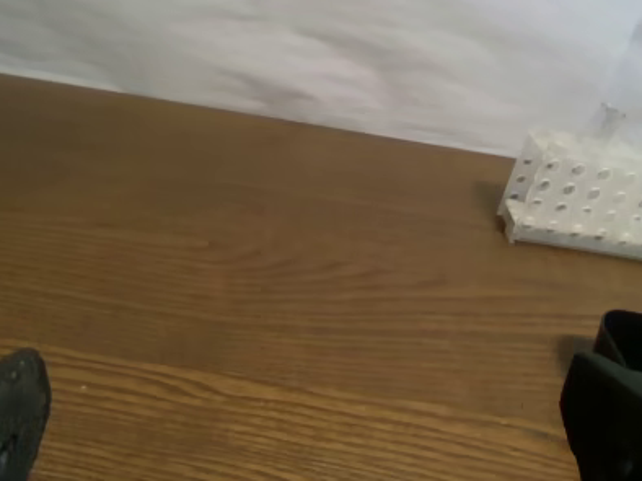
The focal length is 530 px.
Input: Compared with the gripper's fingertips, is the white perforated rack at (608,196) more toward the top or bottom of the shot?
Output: The white perforated rack at (608,196) is closer to the top edge than the gripper's fingertips.
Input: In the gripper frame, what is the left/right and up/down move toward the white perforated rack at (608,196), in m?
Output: Move the gripper 0.238 metres to the right and 0.130 metres down.
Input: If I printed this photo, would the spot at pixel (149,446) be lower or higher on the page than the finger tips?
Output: In the photo, the spot at pixel (149,446) appears lower than the finger tips.
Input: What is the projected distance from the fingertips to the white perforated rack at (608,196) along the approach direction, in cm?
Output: About 34.0 centimetres along the axis.
